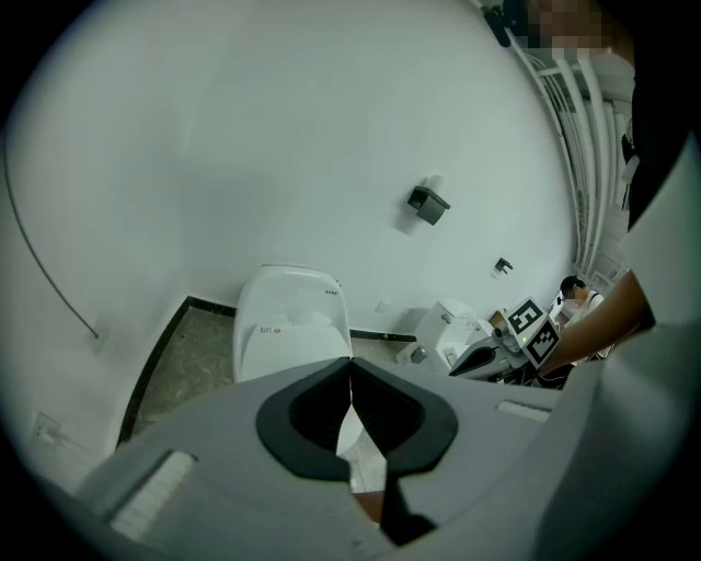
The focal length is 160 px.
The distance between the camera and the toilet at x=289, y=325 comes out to 0.549 meters.
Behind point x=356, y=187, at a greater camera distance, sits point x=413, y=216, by 0.124 meters.
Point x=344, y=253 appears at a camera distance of 0.866 meters.
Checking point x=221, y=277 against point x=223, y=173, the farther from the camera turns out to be point x=221, y=277.
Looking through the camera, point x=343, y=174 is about 0.657 meters away.
